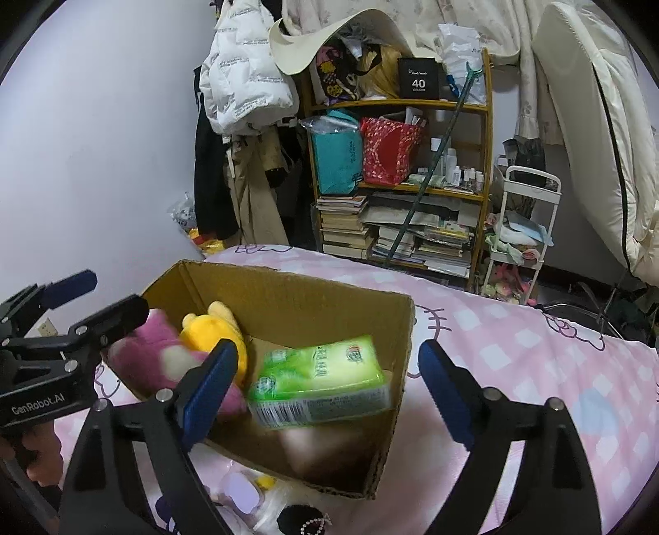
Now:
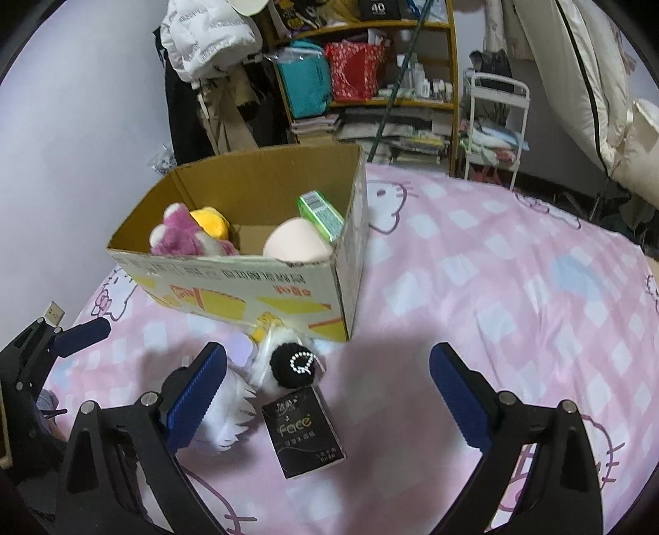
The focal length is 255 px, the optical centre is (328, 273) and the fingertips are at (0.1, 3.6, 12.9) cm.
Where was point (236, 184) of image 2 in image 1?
[253, 299]
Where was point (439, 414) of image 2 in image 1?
out of view
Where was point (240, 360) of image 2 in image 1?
[244, 507]
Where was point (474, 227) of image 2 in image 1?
[506, 368]
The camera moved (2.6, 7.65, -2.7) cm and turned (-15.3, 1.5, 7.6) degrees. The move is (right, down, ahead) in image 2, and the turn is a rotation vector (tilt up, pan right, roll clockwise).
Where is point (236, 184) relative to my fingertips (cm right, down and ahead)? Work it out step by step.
Match in image 1: (253, 299)
Lens distortion: too large to triangulate
Depth by eye ≈ 27.5 cm
Right of the camera ≈ -10.8 cm
Down from the camera ≈ -10.5 cm
Offset = (right, down, depth) - fingertips = (-10.8, -10.5, 27.5) - (0.1, 3.6, 12.9) = (-10.9, -14.1, 14.6) cm
Would closing now pinch that exact spot? no
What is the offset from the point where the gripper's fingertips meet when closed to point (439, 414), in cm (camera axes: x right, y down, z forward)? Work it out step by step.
Match in image 1: out of view, so can't triangulate
Depth by eye ≈ 16.1 cm
Right of the camera ≈ 8.6 cm
Down from the camera ≈ 10.9 cm
Offset = (right, down, depth) - fingertips = (8.6, 10.9, 16.1) - (0.1, 3.6, 12.9) = (8.5, 7.3, 3.2) cm
Would closing now pinch that exact spot? no
